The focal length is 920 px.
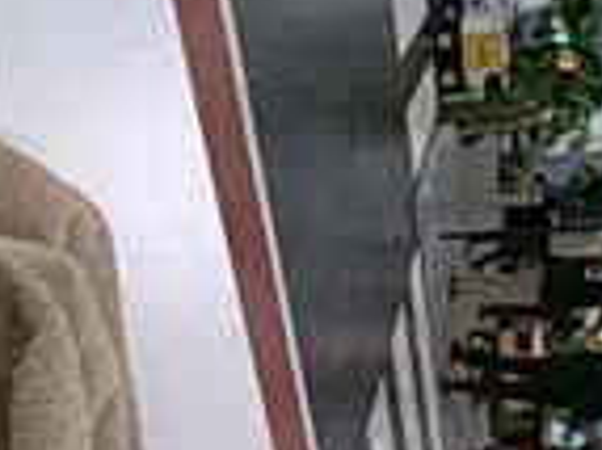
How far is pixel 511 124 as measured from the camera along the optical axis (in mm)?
8859

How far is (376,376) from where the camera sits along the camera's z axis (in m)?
5.026

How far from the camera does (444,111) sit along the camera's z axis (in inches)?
341.62

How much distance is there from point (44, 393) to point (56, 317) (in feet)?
0.101

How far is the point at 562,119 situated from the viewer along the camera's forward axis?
8.915 m

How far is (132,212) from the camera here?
529mm

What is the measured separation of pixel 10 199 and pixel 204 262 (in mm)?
250

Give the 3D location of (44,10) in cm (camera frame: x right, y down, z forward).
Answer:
(-12.4, -10.3, 45.6)

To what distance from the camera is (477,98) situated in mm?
8808

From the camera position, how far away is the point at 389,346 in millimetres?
5430

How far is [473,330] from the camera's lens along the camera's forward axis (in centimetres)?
770.6

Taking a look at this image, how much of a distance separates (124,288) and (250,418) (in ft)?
0.711

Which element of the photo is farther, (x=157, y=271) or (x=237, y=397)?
(x=237, y=397)

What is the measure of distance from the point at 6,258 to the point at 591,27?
31.583 feet

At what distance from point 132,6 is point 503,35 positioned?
863.4 cm

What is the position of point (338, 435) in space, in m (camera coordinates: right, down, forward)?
(0.178, 0.972, 4.136)

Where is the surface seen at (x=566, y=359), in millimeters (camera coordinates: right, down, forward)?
(2067, 1052, 6965)

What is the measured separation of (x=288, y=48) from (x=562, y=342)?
4476mm

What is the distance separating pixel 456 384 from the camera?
7.162 m
